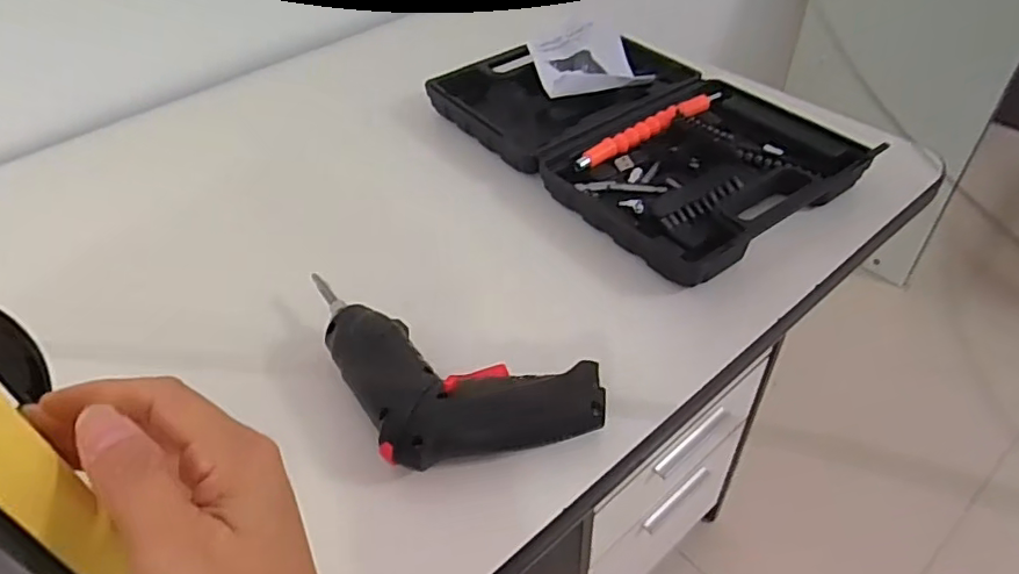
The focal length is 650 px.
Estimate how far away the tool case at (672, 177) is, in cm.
57.8
